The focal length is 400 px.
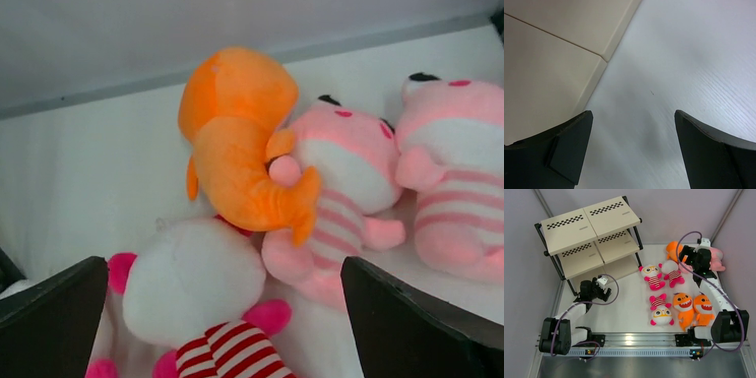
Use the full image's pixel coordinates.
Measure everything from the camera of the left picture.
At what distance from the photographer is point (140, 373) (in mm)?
346

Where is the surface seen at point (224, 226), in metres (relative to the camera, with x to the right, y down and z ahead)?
(-0.023, 0.031, 0.334)

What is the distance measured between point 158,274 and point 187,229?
4.4cm

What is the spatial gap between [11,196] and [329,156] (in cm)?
37.4

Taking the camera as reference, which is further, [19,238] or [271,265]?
[19,238]

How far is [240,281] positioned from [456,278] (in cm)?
19.1

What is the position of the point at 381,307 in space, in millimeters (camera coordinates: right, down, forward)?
(37, 34, 113)

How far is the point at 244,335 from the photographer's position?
29.5 cm

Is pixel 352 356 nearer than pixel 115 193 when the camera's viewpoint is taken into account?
Yes

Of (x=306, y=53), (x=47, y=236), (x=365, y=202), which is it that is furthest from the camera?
(x=306, y=53)

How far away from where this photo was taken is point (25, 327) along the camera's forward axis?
8.6 centimetres

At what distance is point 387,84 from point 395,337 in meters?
0.40

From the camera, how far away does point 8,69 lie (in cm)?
48.2

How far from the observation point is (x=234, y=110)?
0.35 meters

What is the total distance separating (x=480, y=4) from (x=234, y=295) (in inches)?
17.03

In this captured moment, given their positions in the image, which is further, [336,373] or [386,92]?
[386,92]

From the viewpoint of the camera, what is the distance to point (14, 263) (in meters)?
0.42

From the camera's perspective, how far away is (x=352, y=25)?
0.48 meters

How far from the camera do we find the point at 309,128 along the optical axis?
334mm

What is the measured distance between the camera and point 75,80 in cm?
50.9

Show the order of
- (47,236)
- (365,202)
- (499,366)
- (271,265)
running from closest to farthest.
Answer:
1. (499,366)
2. (271,265)
3. (365,202)
4. (47,236)

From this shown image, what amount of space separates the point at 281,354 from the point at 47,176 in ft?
1.10

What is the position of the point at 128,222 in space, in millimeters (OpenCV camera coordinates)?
(-132, 36, 419)
